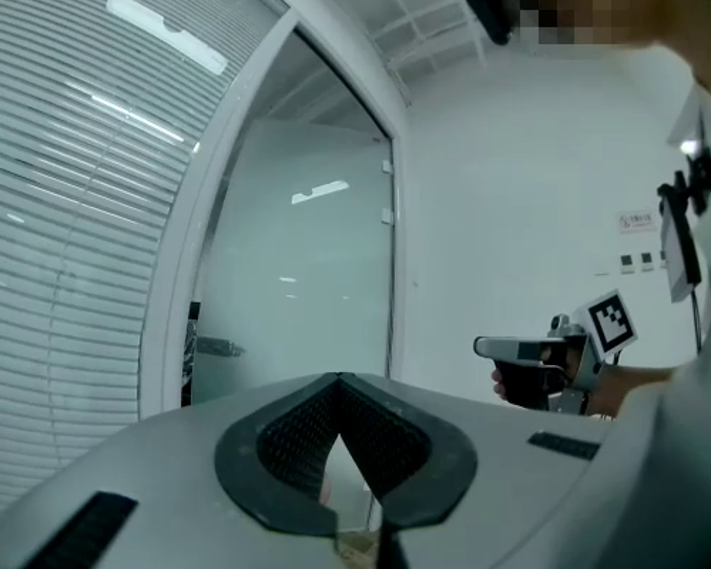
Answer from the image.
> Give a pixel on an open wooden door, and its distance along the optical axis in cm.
I can't see the open wooden door here.
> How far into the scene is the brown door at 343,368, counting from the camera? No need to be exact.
This photo doesn't show any brown door.
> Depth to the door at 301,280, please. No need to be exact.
about 57 cm
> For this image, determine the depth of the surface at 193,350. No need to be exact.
about 32 cm
